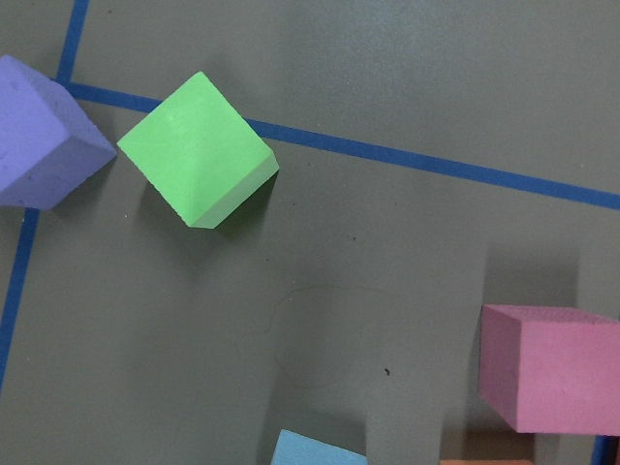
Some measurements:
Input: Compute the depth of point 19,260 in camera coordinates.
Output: approximately 30.1 cm
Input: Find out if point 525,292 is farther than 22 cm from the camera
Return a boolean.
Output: true
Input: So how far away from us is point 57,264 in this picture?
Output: approximately 30.1 cm
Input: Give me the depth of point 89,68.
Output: approximately 30.1 cm
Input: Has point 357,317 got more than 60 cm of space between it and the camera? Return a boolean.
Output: false
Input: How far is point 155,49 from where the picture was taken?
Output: approximately 30.0 cm
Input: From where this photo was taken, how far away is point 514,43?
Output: approximately 29.5 cm
